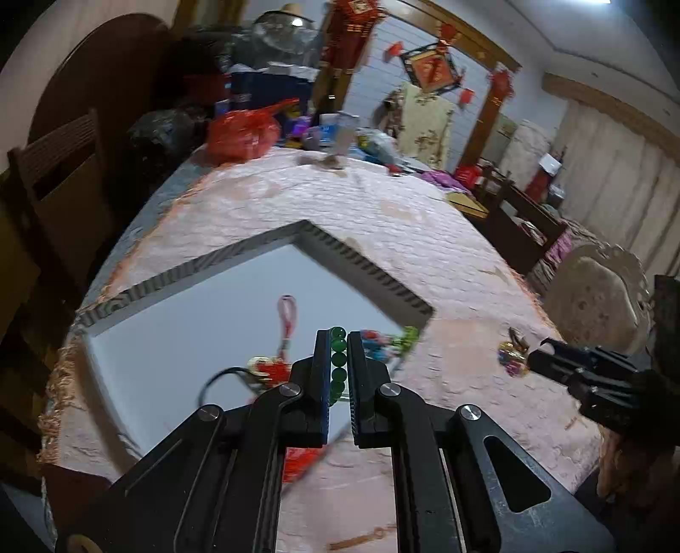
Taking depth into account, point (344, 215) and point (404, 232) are 13 cm apart.
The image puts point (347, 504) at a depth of 15 cm.
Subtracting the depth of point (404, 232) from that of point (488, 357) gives -22 cm.
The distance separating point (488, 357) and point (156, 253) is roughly 49 cm.
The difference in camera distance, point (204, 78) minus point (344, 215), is 31 cm.
